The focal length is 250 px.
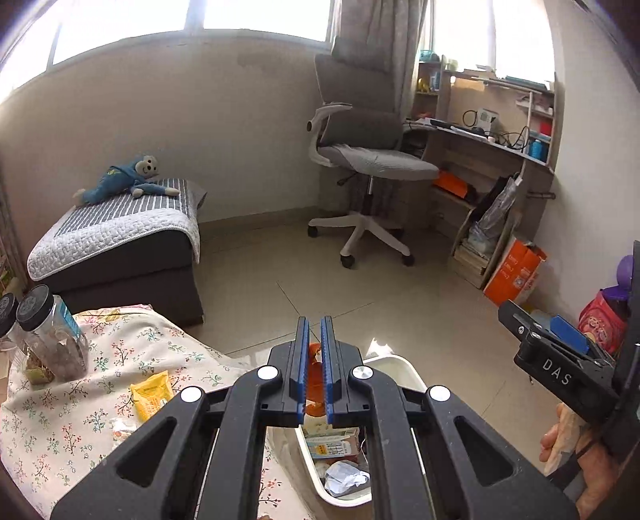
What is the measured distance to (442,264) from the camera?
1206 millimetres

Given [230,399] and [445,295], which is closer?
[230,399]

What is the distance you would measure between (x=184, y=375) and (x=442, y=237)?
162.5cm

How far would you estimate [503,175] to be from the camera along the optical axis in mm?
981

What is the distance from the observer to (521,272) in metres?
0.81

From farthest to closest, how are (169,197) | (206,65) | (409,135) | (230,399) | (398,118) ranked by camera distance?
(409,135), (398,118), (206,65), (169,197), (230,399)

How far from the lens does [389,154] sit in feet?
3.20

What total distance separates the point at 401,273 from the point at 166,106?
4.351ft

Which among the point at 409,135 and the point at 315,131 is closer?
the point at 315,131

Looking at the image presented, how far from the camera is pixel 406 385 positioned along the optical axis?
37.4 cm

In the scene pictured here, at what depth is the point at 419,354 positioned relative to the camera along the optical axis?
2.357 feet

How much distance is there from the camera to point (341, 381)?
7.5cm

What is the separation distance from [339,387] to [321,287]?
0.90 meters

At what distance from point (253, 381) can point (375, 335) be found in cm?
76.7

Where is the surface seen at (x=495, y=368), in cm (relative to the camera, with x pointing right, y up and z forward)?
(64.3, -36.8, 64.9)

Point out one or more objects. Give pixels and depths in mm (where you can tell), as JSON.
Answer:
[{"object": "floral tablecloth", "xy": [60, 432]}, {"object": "white trash bin", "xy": [404, 370], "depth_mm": 385}, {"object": "yellow packet", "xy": [152, 394], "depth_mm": 272}, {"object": "orange wrapper", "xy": [314, 384]}, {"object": "small clear wrapper", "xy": [120, 430]}]

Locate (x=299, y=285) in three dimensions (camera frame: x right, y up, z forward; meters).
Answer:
(-0.060, -0.078, 0.964)

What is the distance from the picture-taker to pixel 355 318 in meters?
0.84
